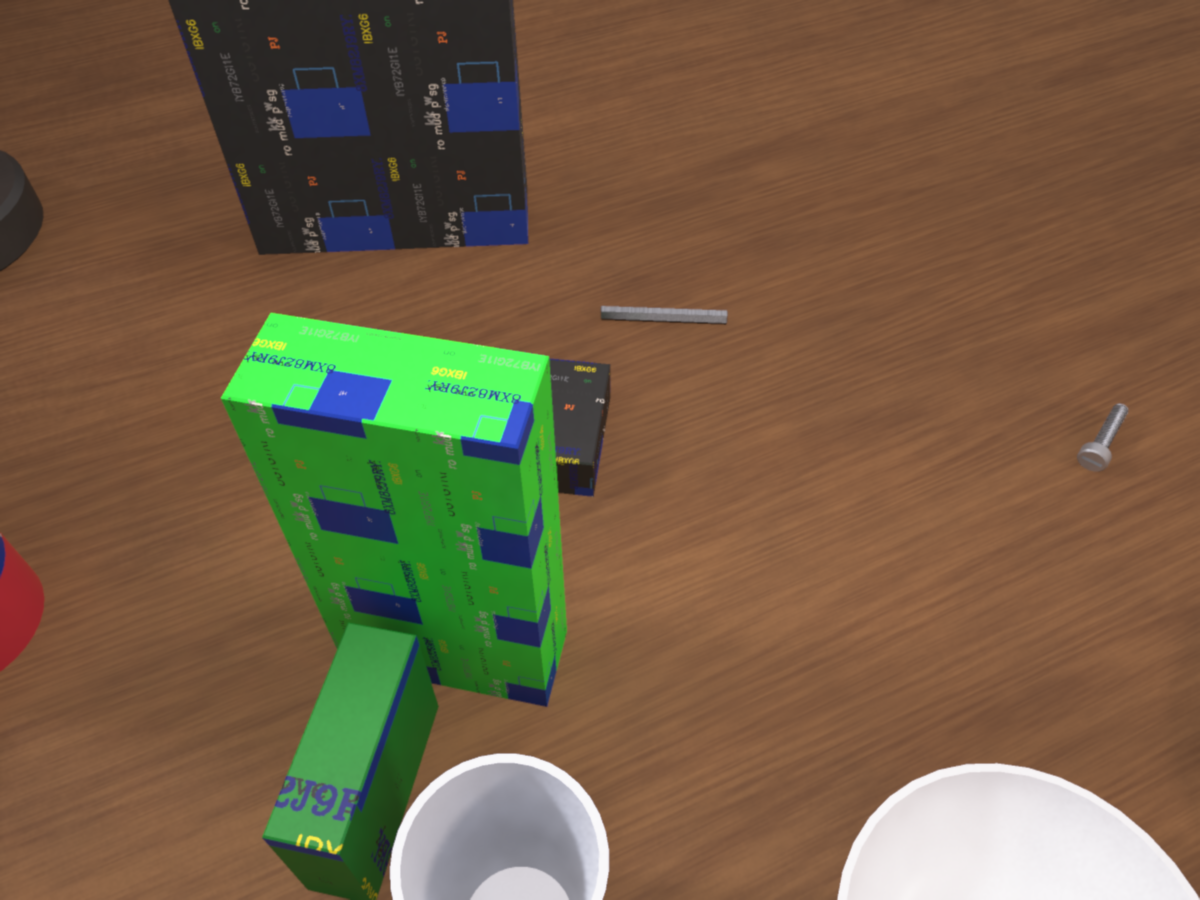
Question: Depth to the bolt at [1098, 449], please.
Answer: From the viewpoint of this photo, the bolt at [1098, 449] is 20 inches away.

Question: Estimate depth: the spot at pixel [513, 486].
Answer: In camera coordinates, the spot at pixel [513, 486] has a depth of 12 inches.

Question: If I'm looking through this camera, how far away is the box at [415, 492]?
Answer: By my estimate, the box at [415, 492] is 13 inches from the camera.

